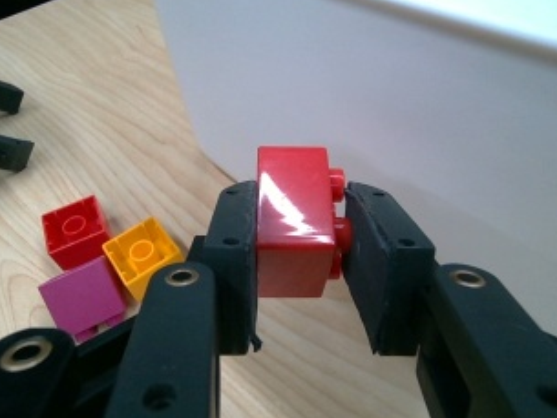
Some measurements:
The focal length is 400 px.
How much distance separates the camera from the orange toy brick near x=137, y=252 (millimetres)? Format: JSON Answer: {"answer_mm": 212}
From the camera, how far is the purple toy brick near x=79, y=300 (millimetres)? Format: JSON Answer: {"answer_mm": 190}
